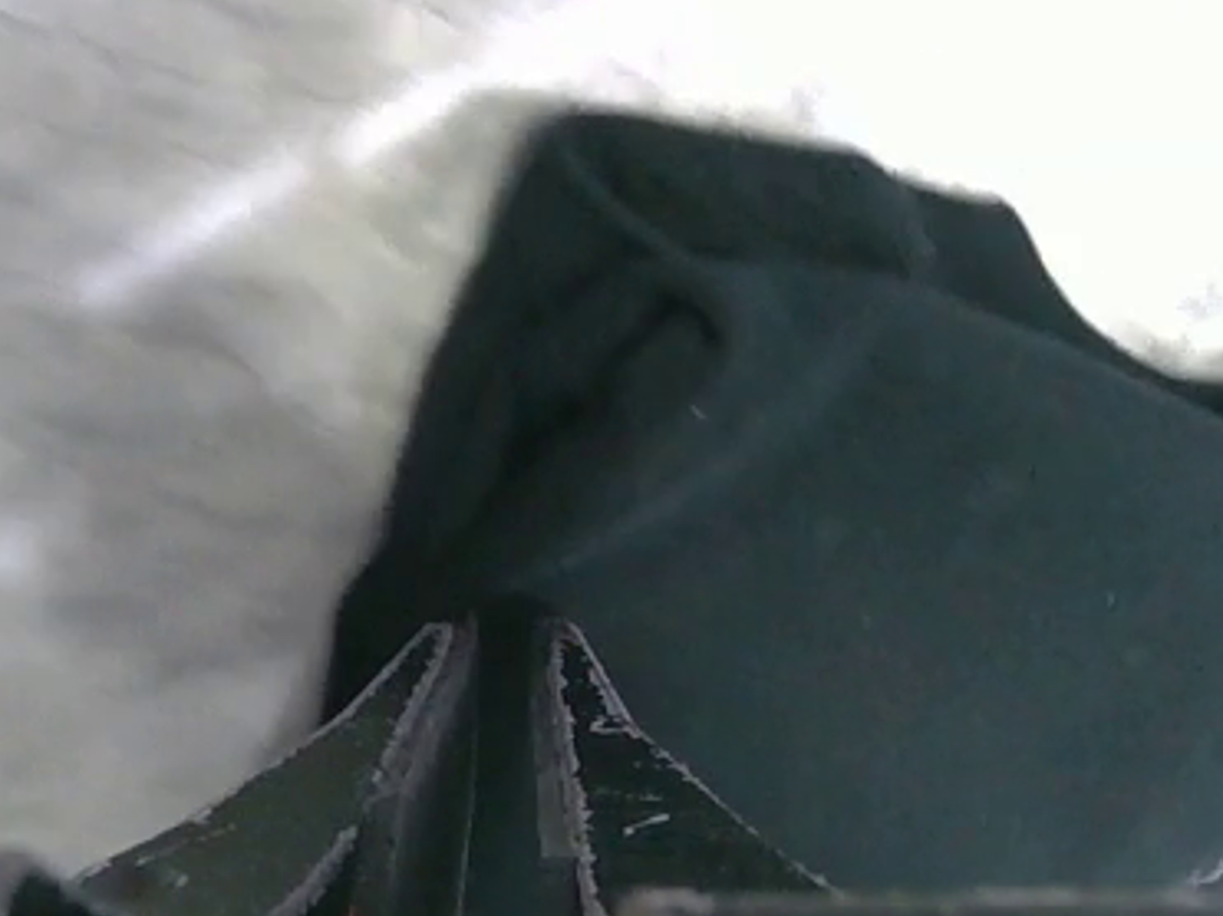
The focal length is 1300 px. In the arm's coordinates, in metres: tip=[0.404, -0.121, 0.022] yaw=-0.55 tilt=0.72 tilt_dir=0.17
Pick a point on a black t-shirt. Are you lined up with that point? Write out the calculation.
Black t-shirt: at (947, 551)
Where the gripper would land if lowered straight down: (488, 637)
Offset right in the image ≈ 0.071 m
Offset up in the image ≈ -0.005 m (measured in the arm's xy plane; from this camera angle, the point appears above the landing spot)
Image right, in the arm's axes = (cos(yaw), sin(yaw)) = (cos(-0.55), sin(-0.55)) = (0.853, -0.523)
Image up, in the arm's axes = (-sin(yaw), cos(yaw)) = (0.523, 0.853)
Move = offset right × image right + offset up × image up = 0.071 × (0.853, -0.523) + (-0.005) × (0.523, 0.853) = (0.058, -0.041) m
Target = tip + move = (0.404, -0.121) + (0.058, -0.041) = (0.462, -0.162) m
Distance to move = √(0.058² + (-0.041)²) = 0.071 m
Lined up (within 0.02 m)? 0.071 ≥ 0.02, so no
